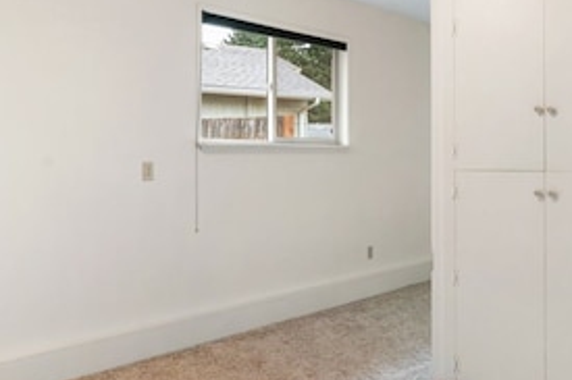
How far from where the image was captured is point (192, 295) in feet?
15.4

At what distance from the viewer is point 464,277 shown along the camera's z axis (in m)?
3.39

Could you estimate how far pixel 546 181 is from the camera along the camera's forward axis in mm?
3076

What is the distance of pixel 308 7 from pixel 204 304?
7.30 ft

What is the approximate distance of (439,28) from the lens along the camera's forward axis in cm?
342

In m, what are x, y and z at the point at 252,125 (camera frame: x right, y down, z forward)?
(-0.22, -0.45, 5.24)

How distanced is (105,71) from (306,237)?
6.40ft

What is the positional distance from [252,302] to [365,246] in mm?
1316

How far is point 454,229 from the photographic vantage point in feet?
11.2

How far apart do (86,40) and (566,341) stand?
2877mm

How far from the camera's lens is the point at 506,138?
320cm

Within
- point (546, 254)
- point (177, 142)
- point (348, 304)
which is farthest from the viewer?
point (348, 304)

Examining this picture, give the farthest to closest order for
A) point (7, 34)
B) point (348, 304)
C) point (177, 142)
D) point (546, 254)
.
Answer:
point (348, 304) > point (177, 142) > point (7, 34) > point (546, 254)

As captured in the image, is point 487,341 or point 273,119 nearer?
point 487,341

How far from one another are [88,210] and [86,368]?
832 mm

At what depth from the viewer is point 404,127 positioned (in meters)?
6.26

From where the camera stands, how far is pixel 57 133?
4.04m

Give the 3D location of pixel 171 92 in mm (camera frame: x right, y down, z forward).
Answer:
(-665, -587, 4546)

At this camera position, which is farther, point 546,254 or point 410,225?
point 410,225

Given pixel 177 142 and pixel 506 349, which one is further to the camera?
pixel 177 142

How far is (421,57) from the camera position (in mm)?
6412

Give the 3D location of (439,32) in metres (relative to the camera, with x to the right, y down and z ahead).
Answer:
(0.73, -0.74, 3.42)

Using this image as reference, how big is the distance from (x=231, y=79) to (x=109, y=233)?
1422 millimetres
